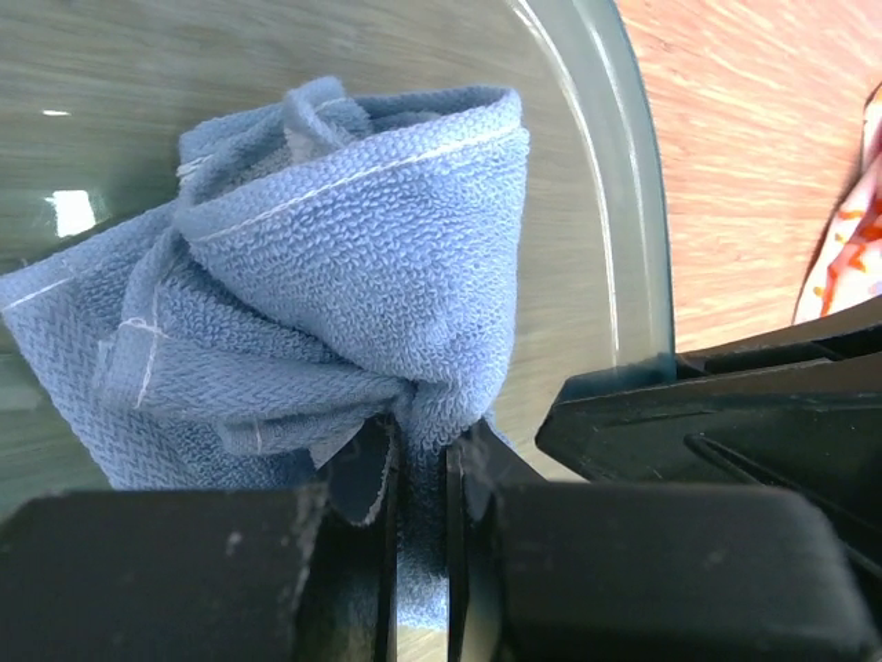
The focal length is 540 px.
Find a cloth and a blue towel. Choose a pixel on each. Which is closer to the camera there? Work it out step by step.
Cloth: pixel (844, 279), depth: about 42.6 cm
Blue towel: pixel (323, 283), depth: about 9.6 cm
Depths: 9.6 < 42.6
Closer to the camera: blue towel
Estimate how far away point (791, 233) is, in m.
0.40
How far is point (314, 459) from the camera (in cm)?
12.7
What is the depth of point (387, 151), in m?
0.09
